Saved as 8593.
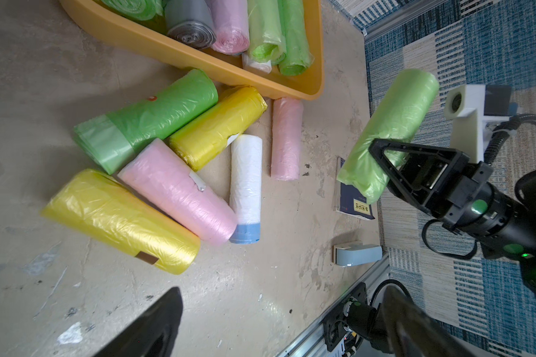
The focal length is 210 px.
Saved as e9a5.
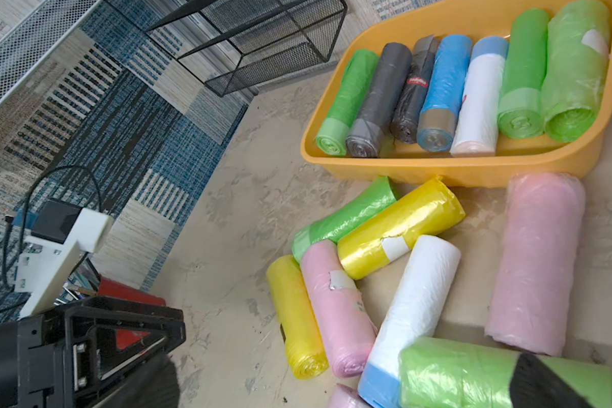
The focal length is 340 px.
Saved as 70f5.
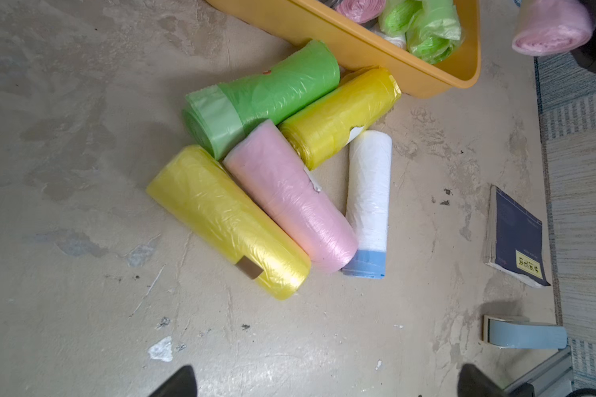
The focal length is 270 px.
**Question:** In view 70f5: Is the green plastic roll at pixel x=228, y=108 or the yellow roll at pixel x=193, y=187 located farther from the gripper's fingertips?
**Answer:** green plastic roll

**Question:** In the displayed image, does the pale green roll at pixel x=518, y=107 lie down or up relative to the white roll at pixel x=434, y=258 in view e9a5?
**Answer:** up

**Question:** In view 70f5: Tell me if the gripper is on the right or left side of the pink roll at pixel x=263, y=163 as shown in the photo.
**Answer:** right

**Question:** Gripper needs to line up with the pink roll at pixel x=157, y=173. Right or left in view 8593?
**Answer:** left

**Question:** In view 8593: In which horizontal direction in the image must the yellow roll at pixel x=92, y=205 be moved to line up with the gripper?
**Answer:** right

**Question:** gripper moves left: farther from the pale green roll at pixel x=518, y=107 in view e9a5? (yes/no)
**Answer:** Yes.

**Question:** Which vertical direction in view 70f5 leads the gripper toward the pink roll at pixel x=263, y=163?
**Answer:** up

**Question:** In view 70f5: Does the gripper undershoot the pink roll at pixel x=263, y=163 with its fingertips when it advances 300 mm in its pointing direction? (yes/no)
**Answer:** No.

